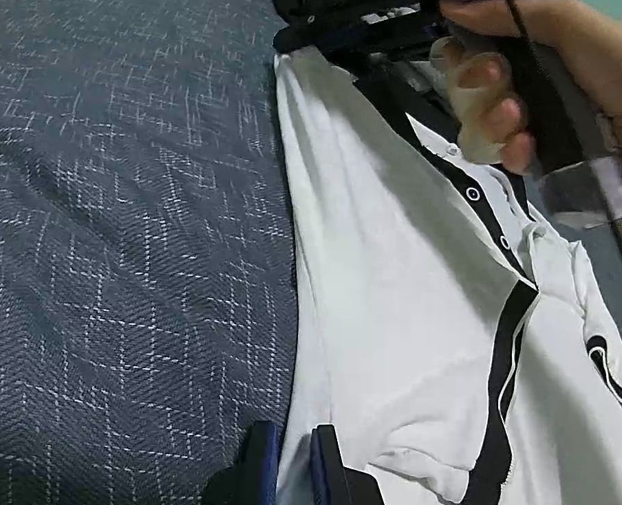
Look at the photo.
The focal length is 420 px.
How much farther than the surface at column 279, row 398 is the surface at column 164, row 65 from the camera? Answer in m.
0.070 m
Range to the surface at column 124, row 90? Answer in m.
0.171 m
What's the distance to the surface at column 14, row 57 from the camera position? Answer in m.
0.144 m
From this vantage point, how far off is the surface at column 279, row 380? Answer in m.
0.137 m
From the camera, how far is the surface at column 278, row 14? Answer in m.
0.389 m
Give me the range from the camera to the surface at column 303, row 316. Answer in m.
0.157 m
Give me the direct distance from the surface at column 14, row 57 to the surface at column 279, row 398. Answer in m.
0.188 m
Length of the straight line joining the surface at column 164, row 65 and the surface at column 278, row 14? Answer in m.
0.241 m
